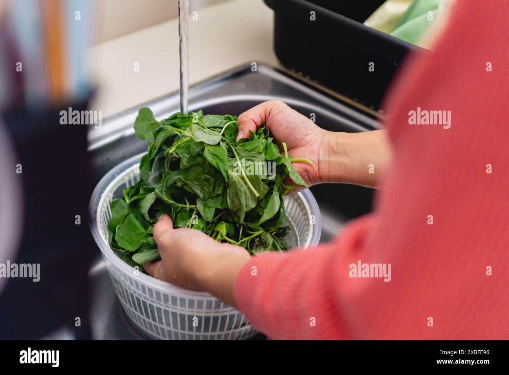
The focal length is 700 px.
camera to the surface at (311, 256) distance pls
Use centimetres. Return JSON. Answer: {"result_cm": 54.0}
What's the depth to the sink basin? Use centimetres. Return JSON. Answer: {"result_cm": 90.7}
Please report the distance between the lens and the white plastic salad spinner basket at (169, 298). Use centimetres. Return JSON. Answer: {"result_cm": 65.7}
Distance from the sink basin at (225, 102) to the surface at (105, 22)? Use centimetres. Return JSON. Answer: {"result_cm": 21.6}
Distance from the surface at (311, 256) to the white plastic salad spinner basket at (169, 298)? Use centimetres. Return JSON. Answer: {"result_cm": 17.7}
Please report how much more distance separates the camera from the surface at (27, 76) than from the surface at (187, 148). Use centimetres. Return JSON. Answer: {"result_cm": 11.0}
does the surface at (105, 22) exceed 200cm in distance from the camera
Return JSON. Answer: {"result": false}
